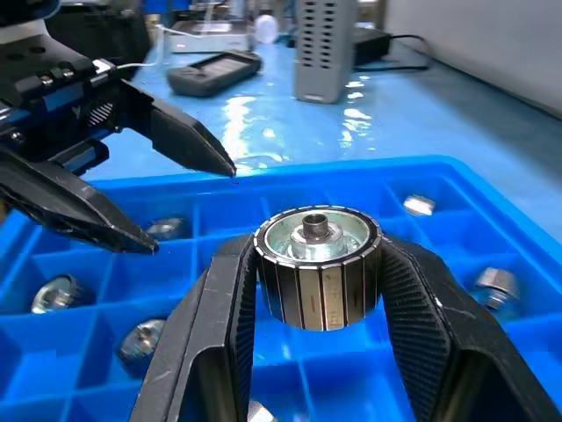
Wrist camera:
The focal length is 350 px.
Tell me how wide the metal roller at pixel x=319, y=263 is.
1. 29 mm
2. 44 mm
1
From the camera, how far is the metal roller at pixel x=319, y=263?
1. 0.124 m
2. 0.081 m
2
